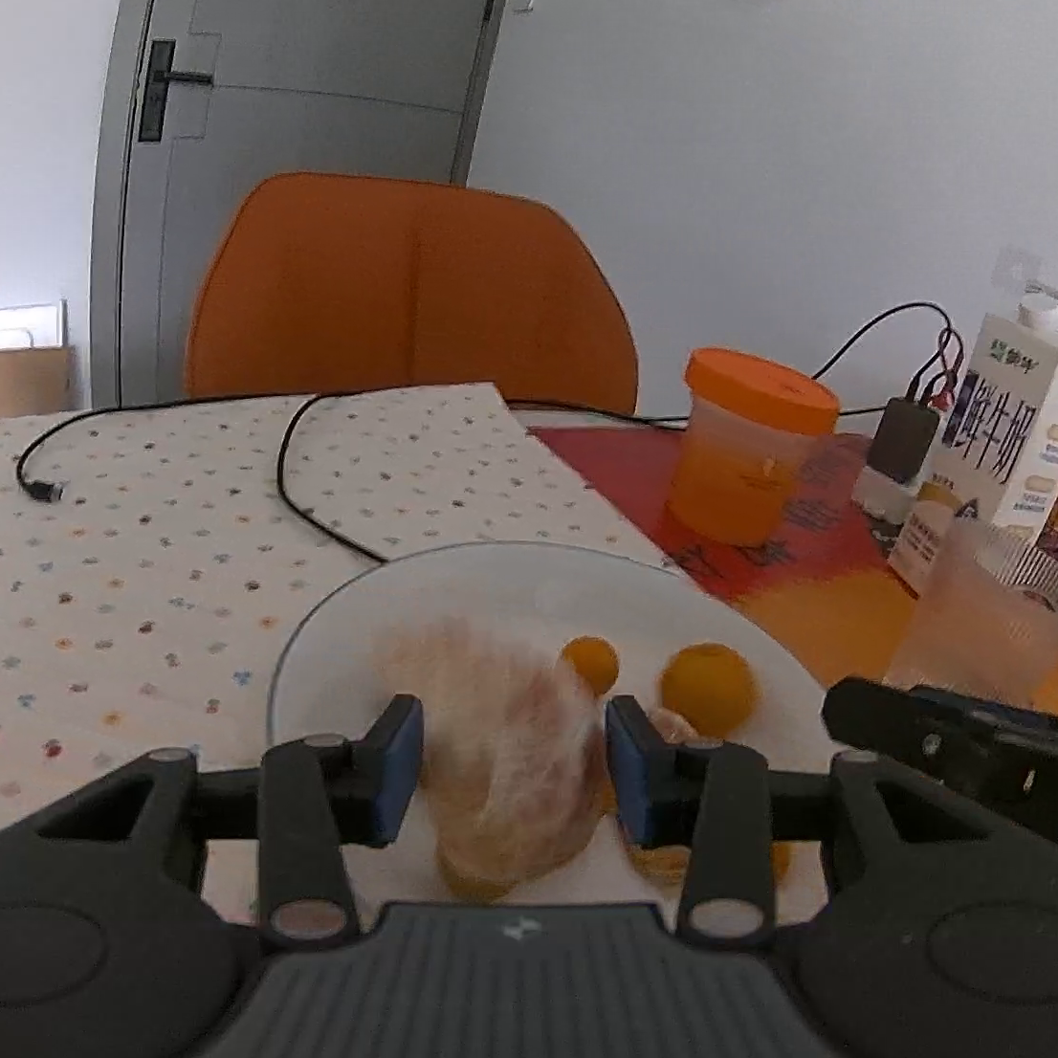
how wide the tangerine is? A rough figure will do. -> 4 cm
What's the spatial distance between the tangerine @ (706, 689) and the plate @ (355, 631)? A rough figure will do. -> 13 cm
